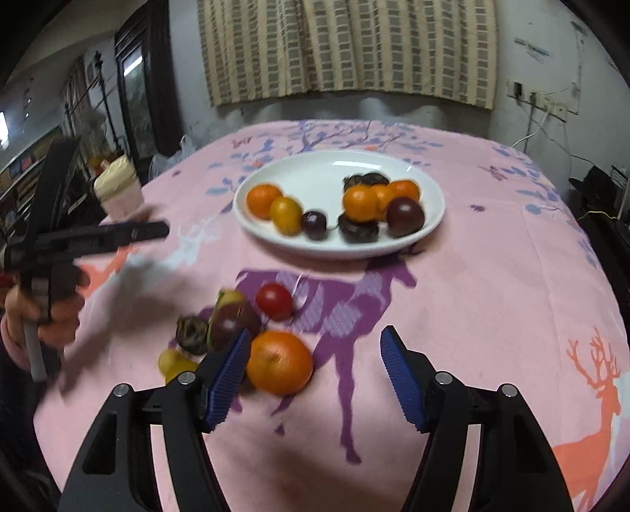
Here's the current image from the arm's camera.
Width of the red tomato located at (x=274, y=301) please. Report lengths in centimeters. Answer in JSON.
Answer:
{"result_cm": 3.3}
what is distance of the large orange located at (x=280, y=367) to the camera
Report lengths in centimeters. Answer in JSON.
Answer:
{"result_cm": 13.3}
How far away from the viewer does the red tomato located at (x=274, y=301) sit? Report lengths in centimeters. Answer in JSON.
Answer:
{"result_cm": 17.9}
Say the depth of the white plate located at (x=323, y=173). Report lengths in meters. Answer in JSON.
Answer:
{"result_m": 0.361}
